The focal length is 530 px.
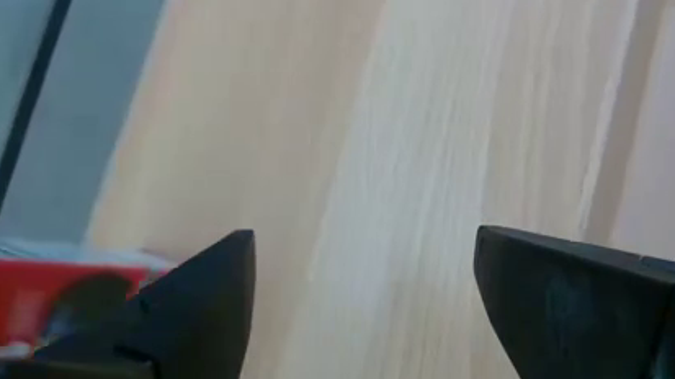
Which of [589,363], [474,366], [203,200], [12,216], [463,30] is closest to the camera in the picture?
[589,363]

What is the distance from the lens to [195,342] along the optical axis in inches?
2.77

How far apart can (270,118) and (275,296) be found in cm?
7.2

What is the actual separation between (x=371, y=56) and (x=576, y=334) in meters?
0.155

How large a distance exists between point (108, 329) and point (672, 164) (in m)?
0.323

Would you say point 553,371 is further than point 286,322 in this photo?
No

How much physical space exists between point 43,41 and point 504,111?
1.850m

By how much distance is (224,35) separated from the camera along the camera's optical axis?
0.766 ft

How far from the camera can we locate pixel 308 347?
0.197m

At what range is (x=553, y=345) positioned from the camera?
0.081 m

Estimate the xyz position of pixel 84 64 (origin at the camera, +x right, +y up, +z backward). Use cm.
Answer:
(-79.0, 38.9, -158.7)

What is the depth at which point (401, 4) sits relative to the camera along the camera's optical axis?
0.210 meters

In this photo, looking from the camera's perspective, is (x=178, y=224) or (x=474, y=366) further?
(x=178, y=224)

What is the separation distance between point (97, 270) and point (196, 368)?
3.55 inches

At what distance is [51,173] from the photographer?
1.548m

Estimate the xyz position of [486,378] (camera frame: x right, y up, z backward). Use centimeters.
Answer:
(4.8, -6.1, -17.8)

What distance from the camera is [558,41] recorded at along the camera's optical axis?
0.188 meters

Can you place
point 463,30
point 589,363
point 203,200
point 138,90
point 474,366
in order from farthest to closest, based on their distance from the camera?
point 138,90 → point 203,200 → point 463,30 → point 474,366 → point 589,363

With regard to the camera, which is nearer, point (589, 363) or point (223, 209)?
point (589, 363)

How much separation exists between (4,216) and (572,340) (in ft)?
6.042

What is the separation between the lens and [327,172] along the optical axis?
20.7 cm

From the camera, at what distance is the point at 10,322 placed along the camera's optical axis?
122 millimetres

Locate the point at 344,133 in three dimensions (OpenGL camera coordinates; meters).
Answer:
(0.002, 0.022, -0.208)
